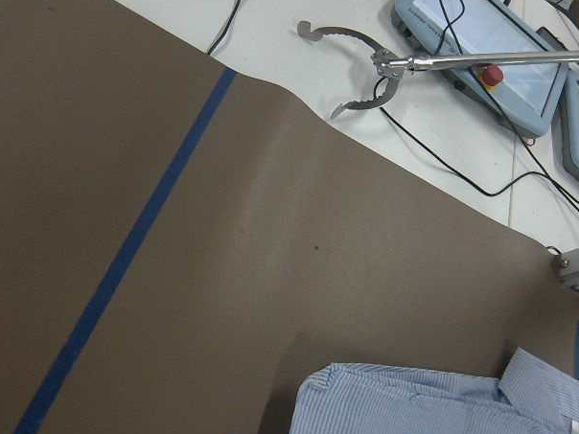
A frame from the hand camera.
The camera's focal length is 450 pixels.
[request] The spot at (13, 82) vs the spot at (130, 43): is the first one nearer the camera?
[reply] yes
[request] How far off is the spot at (13, 82) from the spot at (41, 157)? No need to be exact. Reply in plain English.
[reply] Straight-line distance, the spot at (41, 157) to the spot at (13, 82): 6 centimeters.
[request] Depth-wise, which is further back, the spot at (426, 146) or the spot at (41, 157)? Reply in plain English.
[reply] Of the two, the spot at (426, 146) and the spot at (41, 157), the farther is the spot at (426, 146).
